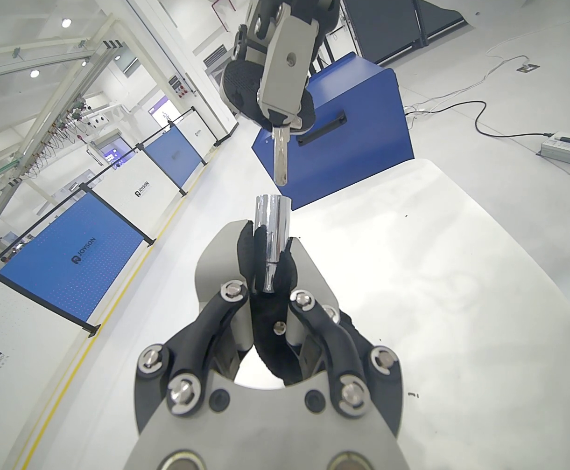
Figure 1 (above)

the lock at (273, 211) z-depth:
11.4 centimetres.
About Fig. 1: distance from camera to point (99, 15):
359.3 centimetres.
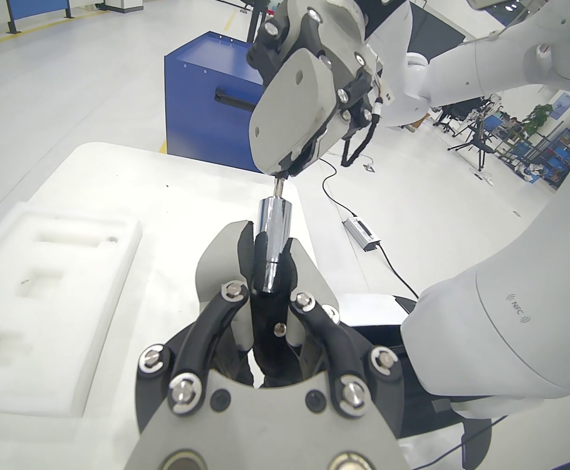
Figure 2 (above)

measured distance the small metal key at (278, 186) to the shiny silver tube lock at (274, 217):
2.0 centimetres.
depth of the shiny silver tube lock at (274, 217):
12.2 centimetres.
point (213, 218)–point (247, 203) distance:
10.9 centimetres.
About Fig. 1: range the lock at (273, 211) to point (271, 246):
1.8 centimetres.
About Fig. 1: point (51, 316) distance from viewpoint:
219.1 centimetres.
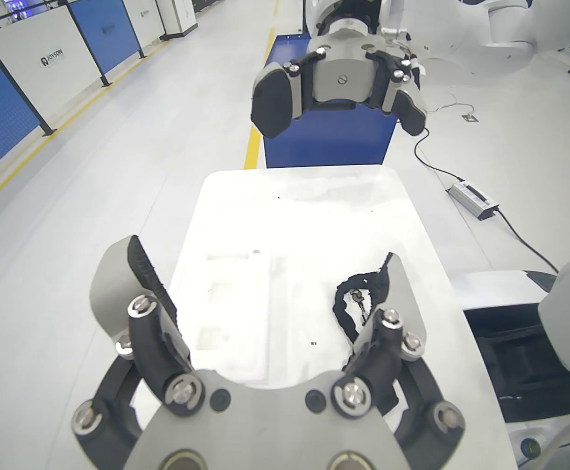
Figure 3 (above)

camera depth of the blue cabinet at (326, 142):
72.9 centimetres.
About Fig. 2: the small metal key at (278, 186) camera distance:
13.0 centimetres.
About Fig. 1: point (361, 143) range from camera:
63.7 centimetres.
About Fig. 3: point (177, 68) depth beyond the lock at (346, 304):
297.2 centimetres.
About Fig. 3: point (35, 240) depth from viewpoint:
135.3 centimetres.
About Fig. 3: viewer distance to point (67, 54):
252.1 centimetres.
